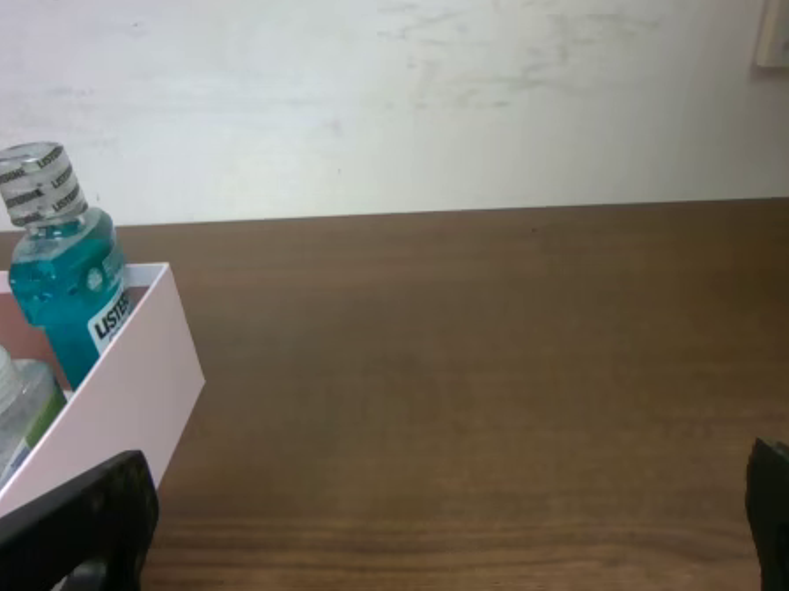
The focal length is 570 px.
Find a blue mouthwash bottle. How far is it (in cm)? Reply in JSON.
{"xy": [67, 259], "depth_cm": 26.8}
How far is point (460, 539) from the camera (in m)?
0.277
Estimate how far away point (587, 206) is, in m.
0.625
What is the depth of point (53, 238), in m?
0.271
